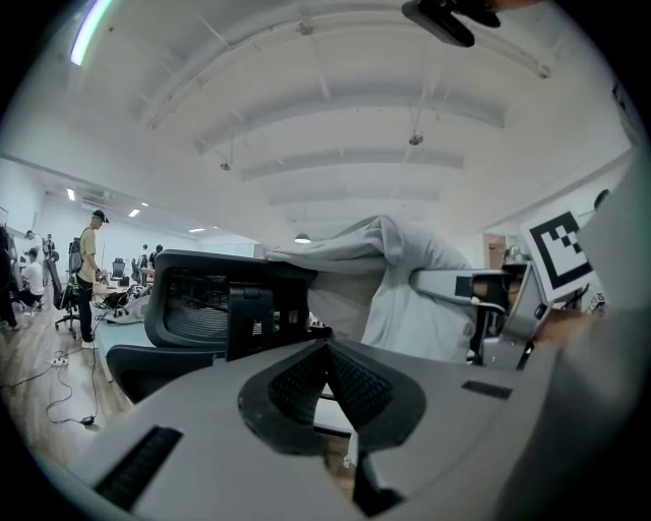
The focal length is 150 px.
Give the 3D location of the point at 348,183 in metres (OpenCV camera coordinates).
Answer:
(0.600, -2.138, 3.848)

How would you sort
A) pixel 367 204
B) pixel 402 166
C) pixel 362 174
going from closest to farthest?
1. pixel 402 166
2. pixel 362 174
3. pixel 367 204

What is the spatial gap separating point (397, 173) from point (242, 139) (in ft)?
11.342

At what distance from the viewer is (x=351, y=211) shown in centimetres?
512.5

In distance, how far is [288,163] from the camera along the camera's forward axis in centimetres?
324.4

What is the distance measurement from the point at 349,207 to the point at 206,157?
4.223 m

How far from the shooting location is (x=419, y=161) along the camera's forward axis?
2630 mm

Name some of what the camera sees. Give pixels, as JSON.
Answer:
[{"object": "garment", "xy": [392, 291]}]

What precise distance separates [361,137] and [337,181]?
146.8 cm

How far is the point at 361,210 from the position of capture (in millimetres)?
5017

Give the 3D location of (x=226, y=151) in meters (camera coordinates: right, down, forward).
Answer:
(-2.112, -2.372, 2.487)

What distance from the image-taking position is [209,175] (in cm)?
282.1

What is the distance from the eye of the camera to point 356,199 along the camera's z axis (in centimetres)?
454.6

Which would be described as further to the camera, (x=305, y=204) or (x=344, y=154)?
(x=305, y=204)

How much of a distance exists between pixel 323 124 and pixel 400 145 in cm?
150.7

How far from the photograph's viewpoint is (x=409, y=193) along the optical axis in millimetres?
3851

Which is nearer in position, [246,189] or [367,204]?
[246,189]

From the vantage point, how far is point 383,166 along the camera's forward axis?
3.004m
